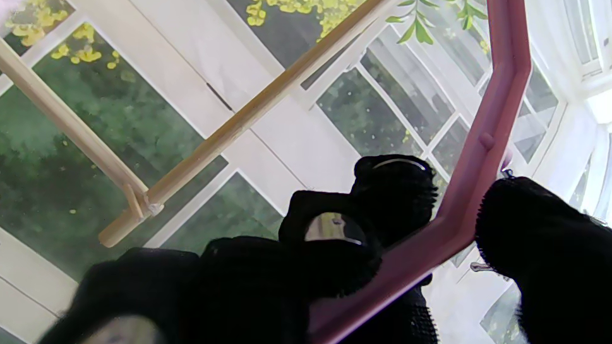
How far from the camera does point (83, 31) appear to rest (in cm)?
35.4

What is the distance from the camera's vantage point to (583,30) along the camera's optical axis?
66.0cm

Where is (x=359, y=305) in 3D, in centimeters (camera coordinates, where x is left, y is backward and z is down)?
(-1.4, -8.6, 3.4)

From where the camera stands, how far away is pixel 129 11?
1.209 ft

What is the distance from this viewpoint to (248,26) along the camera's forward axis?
41.5cm

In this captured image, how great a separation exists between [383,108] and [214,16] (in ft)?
0.792

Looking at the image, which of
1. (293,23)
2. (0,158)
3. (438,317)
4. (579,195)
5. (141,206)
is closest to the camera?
(141,206)

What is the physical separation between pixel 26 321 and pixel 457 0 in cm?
71.4

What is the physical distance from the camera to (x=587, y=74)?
2.269 feet

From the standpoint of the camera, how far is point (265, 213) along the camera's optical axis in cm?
43.0

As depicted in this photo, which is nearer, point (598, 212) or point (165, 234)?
point (165, 234)

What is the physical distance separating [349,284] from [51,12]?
0.417 metres

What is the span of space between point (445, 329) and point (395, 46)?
44.1 cm

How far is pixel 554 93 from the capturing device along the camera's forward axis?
2.096 feet

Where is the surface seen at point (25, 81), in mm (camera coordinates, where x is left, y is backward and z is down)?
(196, -243, -64)

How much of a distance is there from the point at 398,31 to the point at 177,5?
292 mm

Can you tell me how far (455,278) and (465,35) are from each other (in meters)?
0.382

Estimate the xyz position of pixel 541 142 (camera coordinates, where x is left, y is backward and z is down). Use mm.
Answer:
(-416, -604, -52)

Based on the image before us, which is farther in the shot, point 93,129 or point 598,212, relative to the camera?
point 598,212

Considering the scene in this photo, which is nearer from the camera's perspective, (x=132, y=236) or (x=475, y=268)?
(x=132, y=236)

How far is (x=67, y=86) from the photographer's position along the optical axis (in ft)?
1.157

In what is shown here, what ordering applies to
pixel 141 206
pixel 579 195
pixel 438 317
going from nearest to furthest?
1. pixel 141 206
2. pixel 438 317
3. pixel 579 195

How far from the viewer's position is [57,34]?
347 millimetres
